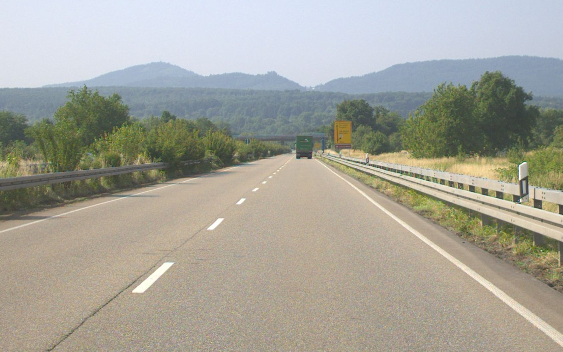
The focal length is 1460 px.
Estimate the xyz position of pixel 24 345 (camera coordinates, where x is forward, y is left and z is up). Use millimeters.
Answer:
(11191, 1956, -1283)

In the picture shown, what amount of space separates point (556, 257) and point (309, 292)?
5.61 metres

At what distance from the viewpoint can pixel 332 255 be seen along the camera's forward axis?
20579 millimetres

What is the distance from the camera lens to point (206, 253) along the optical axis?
20679 millimetres

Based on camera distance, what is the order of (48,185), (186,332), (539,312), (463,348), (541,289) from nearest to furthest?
(463,348) < (186,332) < (539,312) < (541,289) < (48,185)

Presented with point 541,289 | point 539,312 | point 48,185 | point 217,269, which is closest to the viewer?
point 539,312

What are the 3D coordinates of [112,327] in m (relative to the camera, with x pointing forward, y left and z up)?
(12.25, 1.41, -1.25)

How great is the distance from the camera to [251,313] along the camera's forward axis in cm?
1330

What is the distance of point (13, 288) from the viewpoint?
51.2 feet

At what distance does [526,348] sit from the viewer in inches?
434

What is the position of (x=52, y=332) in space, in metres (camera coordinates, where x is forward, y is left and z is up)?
(11.91, 1.86, -1.26)

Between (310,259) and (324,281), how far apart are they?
3.15 metres

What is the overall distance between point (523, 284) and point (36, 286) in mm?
5335

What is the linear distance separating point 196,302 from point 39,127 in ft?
105

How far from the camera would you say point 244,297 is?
48.1 ft

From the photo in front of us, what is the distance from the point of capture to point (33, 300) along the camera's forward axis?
14.5 meters

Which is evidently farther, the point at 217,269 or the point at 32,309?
the point at 217,269

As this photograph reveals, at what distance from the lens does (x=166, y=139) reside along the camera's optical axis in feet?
247

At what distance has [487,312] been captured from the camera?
13354 millimetres

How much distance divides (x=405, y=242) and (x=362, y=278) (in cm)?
655

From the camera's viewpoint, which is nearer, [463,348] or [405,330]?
[463,348]

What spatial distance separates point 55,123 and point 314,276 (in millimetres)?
28905
